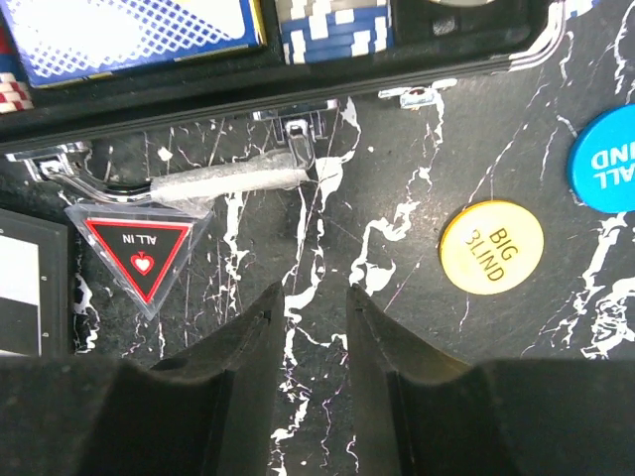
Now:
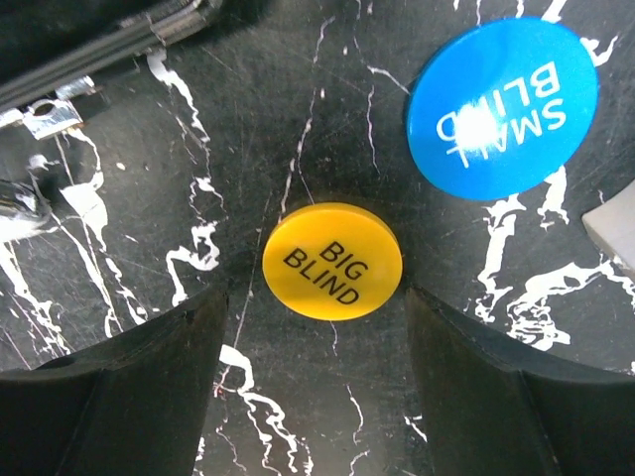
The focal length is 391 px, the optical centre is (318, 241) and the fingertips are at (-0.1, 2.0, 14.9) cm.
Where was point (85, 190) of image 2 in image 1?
[334, 162]
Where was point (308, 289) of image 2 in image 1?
[470, 263]
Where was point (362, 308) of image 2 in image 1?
[501, 286]
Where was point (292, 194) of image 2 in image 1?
[480, 191]
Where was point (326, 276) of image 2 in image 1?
[487, 254]
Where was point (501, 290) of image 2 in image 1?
[596, 287]
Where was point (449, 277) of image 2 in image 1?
[564, 271]
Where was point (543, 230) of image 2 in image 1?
[633, 244]
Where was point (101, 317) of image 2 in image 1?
[284, 271]
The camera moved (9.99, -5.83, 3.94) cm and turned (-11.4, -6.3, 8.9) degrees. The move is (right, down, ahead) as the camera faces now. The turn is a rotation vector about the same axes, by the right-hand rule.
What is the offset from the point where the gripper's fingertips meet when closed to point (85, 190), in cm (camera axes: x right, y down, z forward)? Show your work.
Match in image 1: (334, 162)
Lens distortion: small
With the camera's turn undone = (334, 162) rotated by (11.4, 6.3, -8.9) degrees = (360, 70)
Disparity in x = 360 - 85 = 275 px
Pixels from centre = 360 - 318 = 42 px
Depth = (focal length × move right - pixels from centre × move ahead) / disparity = (391 × 9.99 - 42 × 3.94) / 275 = (3906.09 - 165.48) / 275 = 3740.61 / 275 = 13.6 cm
Right of the camera = (x - centre x) × depth / focal length = (85 - 318) × 13.6 / 391 = -8.1 cm
Down from the camera = (y - centre y) × depth / focal length = (190 - 241) × 13.6 / 391 = -1.8 cm
Offset = (right, down, depth) - fingertips = (-8.1, -1.8, 13.6) - (-0.1, 2.0, 14.9) = (-8.0, -3.8, -1.3) cm
Between the fingers? no
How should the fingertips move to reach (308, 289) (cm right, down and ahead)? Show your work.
Match in image 1: (470, 263)
Lens distortion: small
With the camera's turn undone = (470, 263) rotated by (11.4, 6.3, -8.9) degrees = (520, 155)
Disparity in x = 520 - 308 = 212 px
Pixels from centre = 520 - 318 = 202 px
Depth = (focal length × move right - pixels from centre × move ahead) / disparity = (391 × 9.99 - 202 × 3.94) / 212 = (3906.09 - 795.88) / 212 = 3110.21 / 212 = 14.7 cm
Right of the camera = (x - centre x) × depth / focal length = (308 - 318) × 14.7 / 391 = -0.4 cm
Down from the camera = (y - centre y) × depth / focal length = (289 - 241) × 14.7 / 391 = 1.8 cm
Offset = (right, down, depth) - fingertips = (-0.4, 1.8, 14.7) - (-0.1, 2.0, 14.9) = (-0.3, -0.2, -0.2) cm
Between the fingers? yes
